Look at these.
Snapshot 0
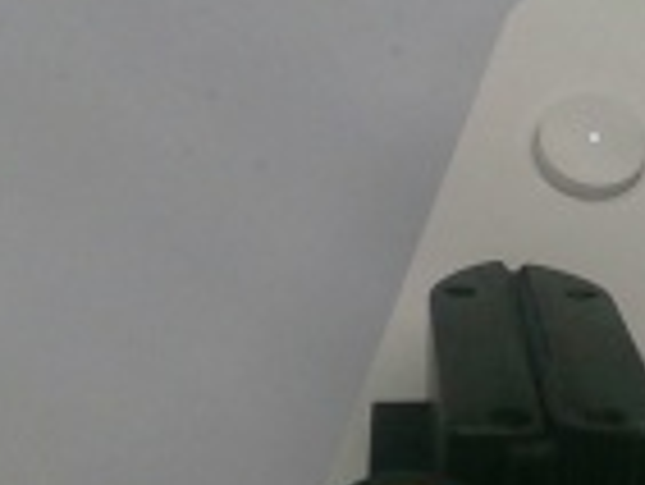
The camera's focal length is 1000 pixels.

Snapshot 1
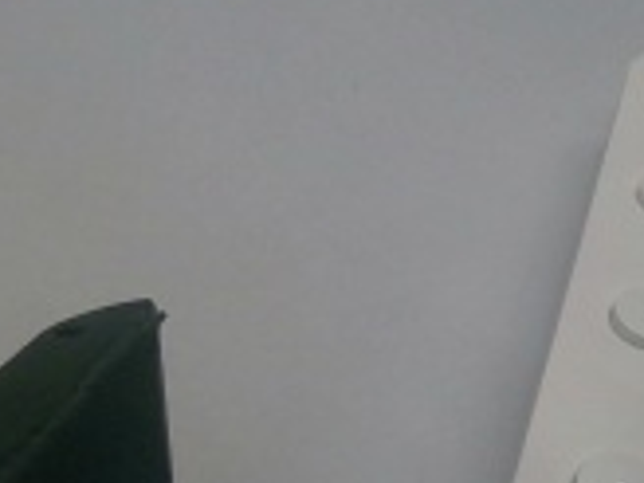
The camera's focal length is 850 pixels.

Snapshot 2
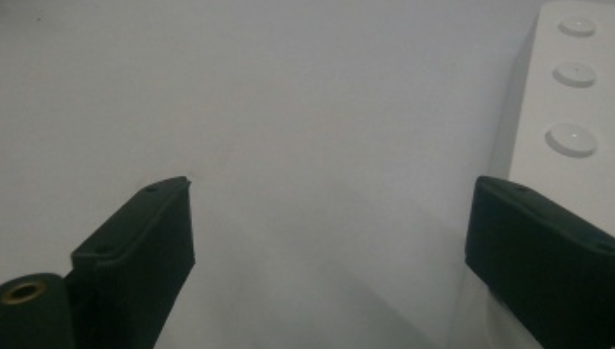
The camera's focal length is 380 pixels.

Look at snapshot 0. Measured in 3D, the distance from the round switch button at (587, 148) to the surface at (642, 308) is 0.9 in.
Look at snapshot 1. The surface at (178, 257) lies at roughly 8.4 in from the camera.
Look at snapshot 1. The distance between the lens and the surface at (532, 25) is 12.0 in.
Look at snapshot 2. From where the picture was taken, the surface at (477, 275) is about 3.5 in away.
